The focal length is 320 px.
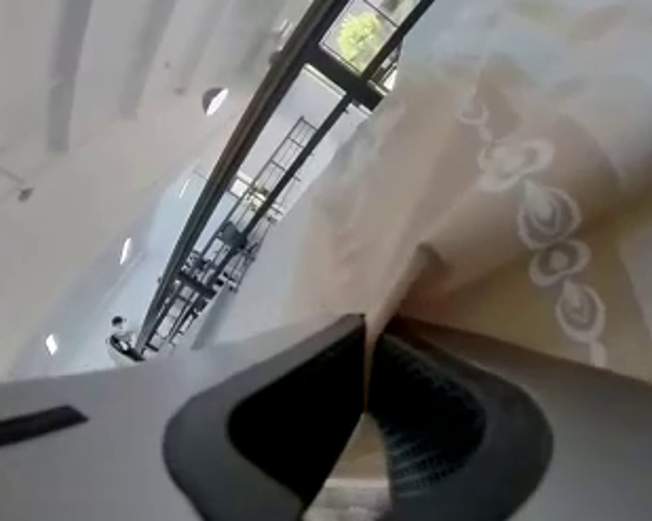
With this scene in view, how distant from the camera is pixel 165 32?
3803 mm

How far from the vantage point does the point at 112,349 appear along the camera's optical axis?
213.2 cm

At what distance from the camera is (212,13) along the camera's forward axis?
4183 millimetres

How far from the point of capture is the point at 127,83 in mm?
4005

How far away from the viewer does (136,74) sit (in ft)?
13.14

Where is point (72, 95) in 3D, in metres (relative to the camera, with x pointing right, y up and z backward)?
(-3.390, 1.862, -3.280)

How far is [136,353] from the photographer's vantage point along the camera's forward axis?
86.10 inches

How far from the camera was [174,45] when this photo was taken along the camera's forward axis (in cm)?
415.8

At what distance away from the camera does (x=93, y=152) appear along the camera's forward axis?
408.1 cm

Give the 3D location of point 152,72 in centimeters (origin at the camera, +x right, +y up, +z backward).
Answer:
(-289.9, 280.3, -427.5)

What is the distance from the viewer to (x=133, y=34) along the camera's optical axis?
3.37 meters

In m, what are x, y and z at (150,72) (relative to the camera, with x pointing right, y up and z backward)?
(-2.908, 2.775, -4.231)
